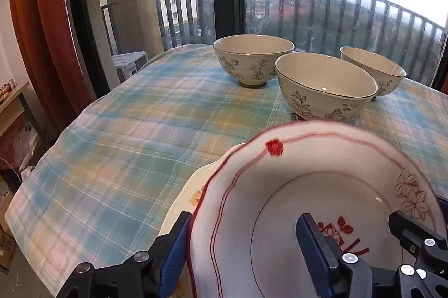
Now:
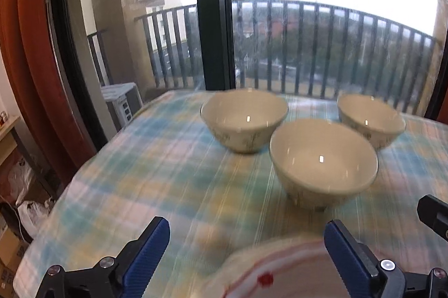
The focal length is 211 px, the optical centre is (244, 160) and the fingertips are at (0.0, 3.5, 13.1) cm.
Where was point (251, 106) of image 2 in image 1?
[260, 43]
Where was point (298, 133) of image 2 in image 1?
[303, 61]
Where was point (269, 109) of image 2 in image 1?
[277, 45]
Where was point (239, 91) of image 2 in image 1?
[249, 34]
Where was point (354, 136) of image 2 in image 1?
[356, 67]
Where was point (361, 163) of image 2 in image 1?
[361, 85]
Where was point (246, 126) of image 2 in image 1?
[255, 53]
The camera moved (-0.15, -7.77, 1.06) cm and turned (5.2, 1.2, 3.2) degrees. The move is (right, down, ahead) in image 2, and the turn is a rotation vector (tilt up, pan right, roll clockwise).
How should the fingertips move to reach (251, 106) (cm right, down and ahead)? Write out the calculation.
In image 1: (260, 43)
Lens distortion: too large to triangulate
Depth ~ 33.7 cm
Right of the camera ~ 1.2 cm
Down from the camera ~ -8.8 cm
From the fingertips = (right, down, depth) - fingertips = (1.2, -8.8, 33.7) - (0.0, 3.5, 13.1) = (1.2, -12.3, 20.6) cm
Between the fingers? no
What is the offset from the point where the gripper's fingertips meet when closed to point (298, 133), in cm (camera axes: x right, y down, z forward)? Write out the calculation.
In image 1: (303, 61)
Lens distortion: too large to triangulate
Depth ~ 25.7 cm
Right of the camera ~ 6.8 cm
Down from the camera ~ -3.4 cm
From the fingertips = (right, down, depth) - fingertips = (6.8, -3.4, 25.7) - (0.0, 3.5, 13.1) = (6.8, -6.9, 12.6) cm
Between the fingers? no
